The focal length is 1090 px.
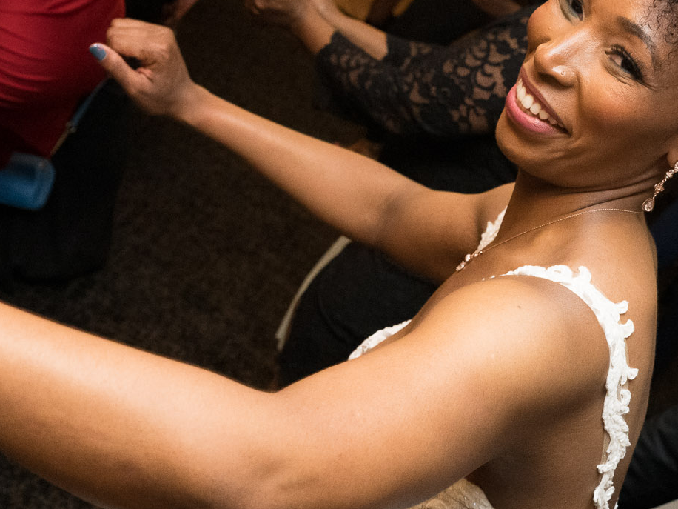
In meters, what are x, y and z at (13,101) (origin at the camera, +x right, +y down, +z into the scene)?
(-0.77, -0.36, 2.87)

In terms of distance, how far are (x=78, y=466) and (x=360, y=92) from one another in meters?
1.58

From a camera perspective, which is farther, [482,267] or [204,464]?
[482,267]

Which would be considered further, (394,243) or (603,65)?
(394,243)

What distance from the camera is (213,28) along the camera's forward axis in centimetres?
557

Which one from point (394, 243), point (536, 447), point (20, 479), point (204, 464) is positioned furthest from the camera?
point (20, 479)

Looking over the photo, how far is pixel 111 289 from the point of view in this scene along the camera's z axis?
3639 millimetres

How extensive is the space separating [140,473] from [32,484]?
2.19m

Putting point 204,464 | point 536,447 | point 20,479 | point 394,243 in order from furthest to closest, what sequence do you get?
1. point 20,479
2. point 394,243
3. point 536,447
4. point 204,464

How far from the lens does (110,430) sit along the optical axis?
0.81m

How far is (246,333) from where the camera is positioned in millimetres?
3698

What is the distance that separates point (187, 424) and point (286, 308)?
3092 millimetres

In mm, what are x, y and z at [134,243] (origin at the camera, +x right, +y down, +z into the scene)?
(-677, -27, 3911)

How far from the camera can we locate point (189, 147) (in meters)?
4.62

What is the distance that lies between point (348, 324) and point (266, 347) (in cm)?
134

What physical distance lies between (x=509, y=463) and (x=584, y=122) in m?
0.38

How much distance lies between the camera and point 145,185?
4262 millimetres

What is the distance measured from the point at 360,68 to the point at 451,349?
1.48 m

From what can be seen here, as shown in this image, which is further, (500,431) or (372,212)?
(372,212)

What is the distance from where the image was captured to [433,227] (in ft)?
5.49

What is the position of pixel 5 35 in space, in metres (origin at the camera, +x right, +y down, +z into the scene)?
(-0.75, -0.49, 2.75)

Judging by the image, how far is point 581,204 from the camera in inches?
48.8

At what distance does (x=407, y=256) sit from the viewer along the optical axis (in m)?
1.73
